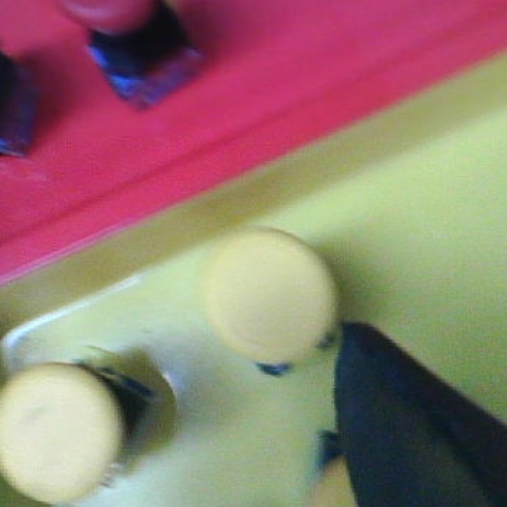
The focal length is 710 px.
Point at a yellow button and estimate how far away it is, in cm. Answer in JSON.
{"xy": [55, 417], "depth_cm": 20.7}
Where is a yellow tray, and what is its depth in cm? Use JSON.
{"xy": [462, 211], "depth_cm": 27.8}
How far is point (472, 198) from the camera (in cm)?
27.8
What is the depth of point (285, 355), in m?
0.203
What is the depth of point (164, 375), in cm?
28.0
